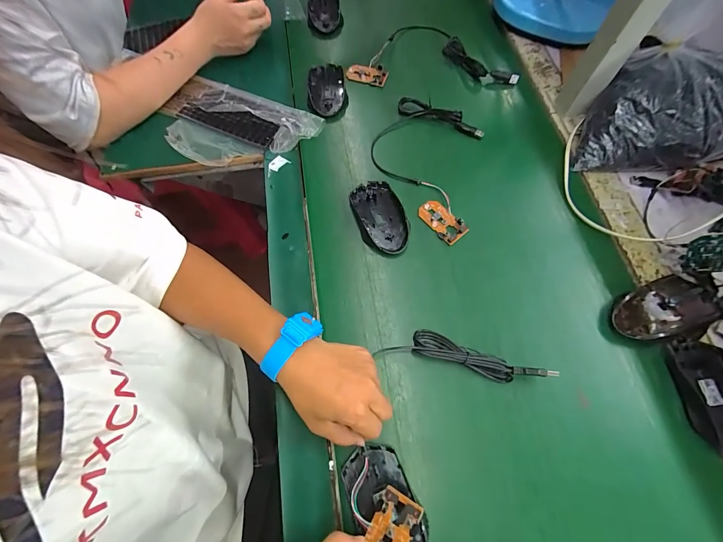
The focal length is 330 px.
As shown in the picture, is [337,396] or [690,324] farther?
[690,324]

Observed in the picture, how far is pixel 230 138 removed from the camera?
1.674 ft

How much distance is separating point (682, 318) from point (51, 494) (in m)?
0.577

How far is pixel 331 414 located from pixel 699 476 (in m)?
0.388

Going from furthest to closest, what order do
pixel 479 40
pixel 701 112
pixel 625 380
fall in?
1. pixel 479 40
2. pixel 701 112
3. pixel 625 380

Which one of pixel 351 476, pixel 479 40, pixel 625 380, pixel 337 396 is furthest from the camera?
pixel 479 40

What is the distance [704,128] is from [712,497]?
1.429 feet

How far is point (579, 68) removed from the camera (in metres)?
0.479

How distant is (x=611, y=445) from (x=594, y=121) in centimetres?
43.1

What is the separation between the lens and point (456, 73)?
0.569 meters

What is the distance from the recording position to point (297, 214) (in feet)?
1.517

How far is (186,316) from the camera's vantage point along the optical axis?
0.344 metres

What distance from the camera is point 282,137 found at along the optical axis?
496 mm

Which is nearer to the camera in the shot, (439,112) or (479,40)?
(439,112)

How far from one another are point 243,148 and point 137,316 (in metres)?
0.299

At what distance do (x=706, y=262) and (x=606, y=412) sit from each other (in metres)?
0.210

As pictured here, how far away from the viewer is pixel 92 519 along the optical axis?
0.751 feet

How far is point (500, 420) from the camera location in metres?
0.372

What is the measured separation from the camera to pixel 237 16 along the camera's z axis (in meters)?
0.525

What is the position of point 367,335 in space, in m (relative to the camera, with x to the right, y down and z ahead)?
(0.006, 0.078, 0.390)

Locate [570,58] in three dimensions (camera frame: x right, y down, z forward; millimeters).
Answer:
(365, -371, 574)

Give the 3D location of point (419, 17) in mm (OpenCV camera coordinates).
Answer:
(135, -595, 769)

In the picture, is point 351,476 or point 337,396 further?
point 351,476
